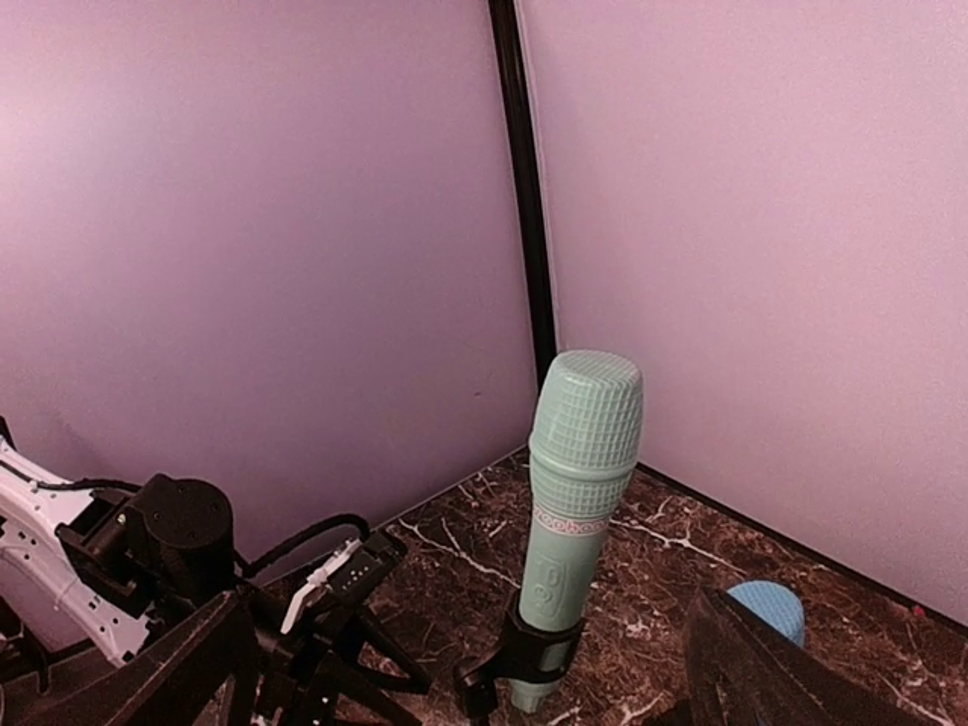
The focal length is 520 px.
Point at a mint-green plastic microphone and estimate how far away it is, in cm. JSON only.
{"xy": [586, 434], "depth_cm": 19.0}
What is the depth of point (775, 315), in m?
0.557
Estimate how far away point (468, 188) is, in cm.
77.6
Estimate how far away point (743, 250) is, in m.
0.564
